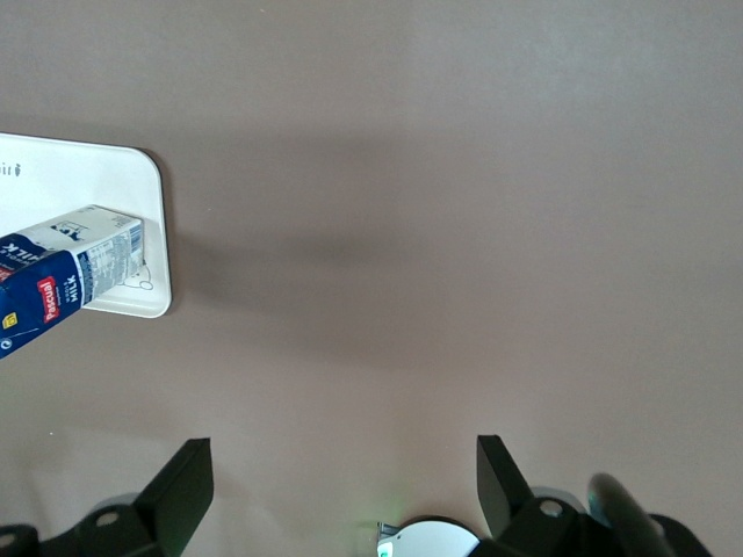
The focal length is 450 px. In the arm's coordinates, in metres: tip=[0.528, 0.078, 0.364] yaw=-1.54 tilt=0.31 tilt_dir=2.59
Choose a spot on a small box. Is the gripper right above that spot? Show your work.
Small box: at (58, 263)
Where the gripper would land: (418, 214)
Offset right in the image: about -0.338 m
Offset up in the image: about -0.025 m
Image right, in the arm's axes = (cos(yaw), sin(yaw)) = (cos(-1.54), sin(-1.54)) = (0.031, -1.000)
Image up, in the arm's axes = (-sin(yaw), cos(yaw)) = (1.000, 0.031)
Move = offset right * image right + offset up * image up = -0.338 * (0.031, -1.000) + (-0.025) * (1.000, 0.031) = (-0.035, 0.337) m
Goal = tip + move = (0.528, 0.078) + (-0.035, 0.337) = (0.493, 0.415) m
Length of the move = sqrt((-0.035)^2 + 0.337^2) = 0.339 m
Lined up (within 0.02 m)? 0.339 >= 0.02, so no
